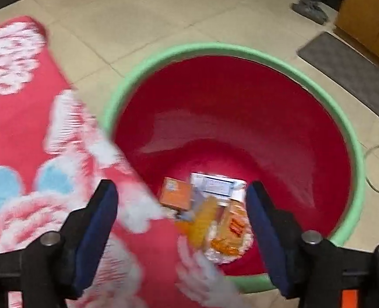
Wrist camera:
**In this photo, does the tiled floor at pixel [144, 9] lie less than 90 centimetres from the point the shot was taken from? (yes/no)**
no

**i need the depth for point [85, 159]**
~18.2 centimetres

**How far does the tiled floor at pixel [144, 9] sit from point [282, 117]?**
~128.7 centimetres

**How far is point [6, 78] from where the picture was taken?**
~21.2 centimetres

